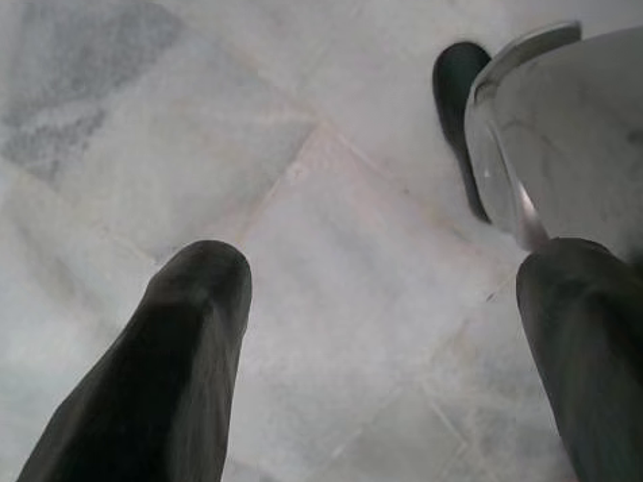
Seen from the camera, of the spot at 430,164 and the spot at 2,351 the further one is the spot at 2,351.
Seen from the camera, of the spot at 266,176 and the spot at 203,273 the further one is the spot at 266,176.
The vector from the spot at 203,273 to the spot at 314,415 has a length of 586 mm.
